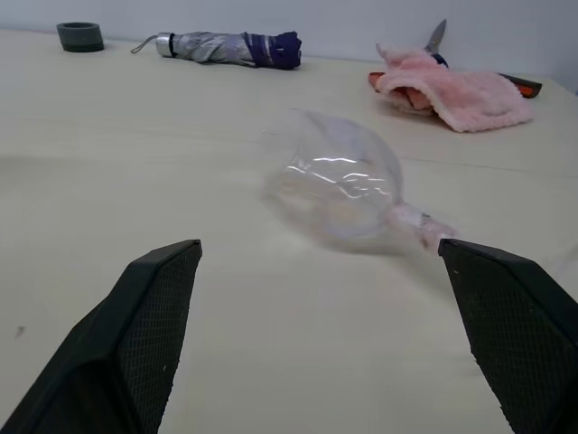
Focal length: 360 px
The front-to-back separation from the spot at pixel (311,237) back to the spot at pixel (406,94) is 7.7 in.
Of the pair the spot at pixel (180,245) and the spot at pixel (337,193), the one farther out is the spot at pixel (337,193).
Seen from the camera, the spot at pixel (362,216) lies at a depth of 8.5 in.
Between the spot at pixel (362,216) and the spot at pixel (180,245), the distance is 5.6 in.
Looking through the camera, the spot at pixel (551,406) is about 2.4 in away.
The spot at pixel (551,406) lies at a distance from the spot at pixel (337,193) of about 6.4 in.
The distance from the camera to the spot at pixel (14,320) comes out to 6.6 in.
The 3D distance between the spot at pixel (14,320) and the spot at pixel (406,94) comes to 17.0 in.
